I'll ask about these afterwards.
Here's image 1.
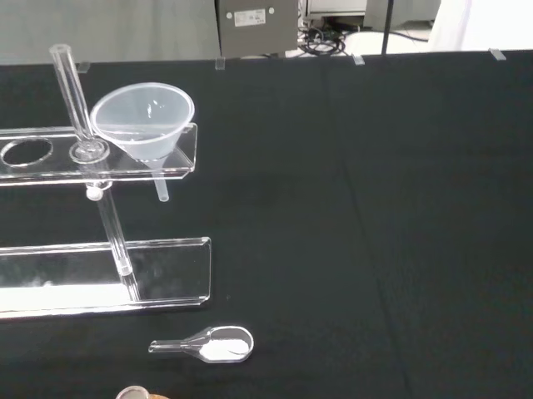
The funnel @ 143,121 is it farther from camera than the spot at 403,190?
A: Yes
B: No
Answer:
B
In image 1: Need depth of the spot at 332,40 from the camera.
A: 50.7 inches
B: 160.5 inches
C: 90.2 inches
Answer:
C
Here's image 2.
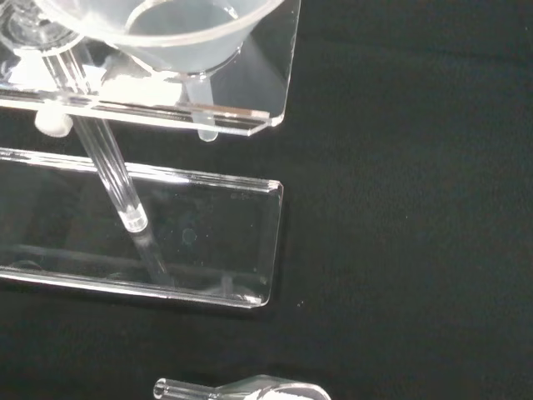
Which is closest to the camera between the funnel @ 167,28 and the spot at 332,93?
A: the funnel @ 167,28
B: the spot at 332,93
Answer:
A
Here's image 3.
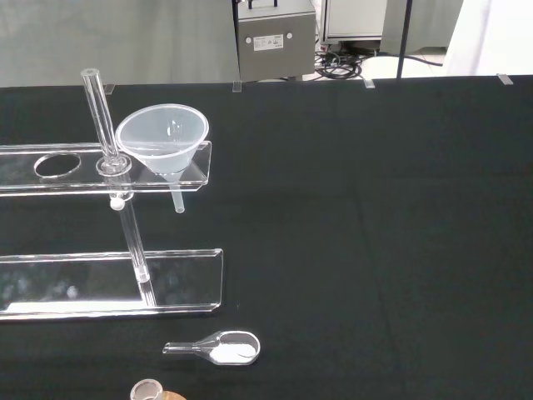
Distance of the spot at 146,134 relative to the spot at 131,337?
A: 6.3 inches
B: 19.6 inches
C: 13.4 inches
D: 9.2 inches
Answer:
D
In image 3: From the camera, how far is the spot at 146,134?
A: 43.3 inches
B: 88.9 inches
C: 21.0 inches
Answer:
C
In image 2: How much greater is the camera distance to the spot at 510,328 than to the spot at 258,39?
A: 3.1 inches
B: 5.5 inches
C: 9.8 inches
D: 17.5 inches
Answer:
B
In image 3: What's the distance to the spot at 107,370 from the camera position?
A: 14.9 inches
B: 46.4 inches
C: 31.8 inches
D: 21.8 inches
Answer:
D
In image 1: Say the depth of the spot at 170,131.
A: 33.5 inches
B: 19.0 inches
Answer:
B
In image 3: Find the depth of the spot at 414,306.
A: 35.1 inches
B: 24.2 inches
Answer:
B
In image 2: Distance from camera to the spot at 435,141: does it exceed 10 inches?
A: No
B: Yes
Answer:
B
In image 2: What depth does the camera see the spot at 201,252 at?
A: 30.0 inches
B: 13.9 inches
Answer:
B
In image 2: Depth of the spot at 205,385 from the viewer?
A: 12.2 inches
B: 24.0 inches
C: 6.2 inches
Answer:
A
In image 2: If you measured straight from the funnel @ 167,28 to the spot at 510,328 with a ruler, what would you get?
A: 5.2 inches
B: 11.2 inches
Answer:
B
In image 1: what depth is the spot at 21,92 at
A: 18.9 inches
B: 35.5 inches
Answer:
B
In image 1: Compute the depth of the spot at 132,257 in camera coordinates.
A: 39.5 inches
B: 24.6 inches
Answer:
B
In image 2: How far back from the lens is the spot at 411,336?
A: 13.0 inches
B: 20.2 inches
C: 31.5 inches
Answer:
A
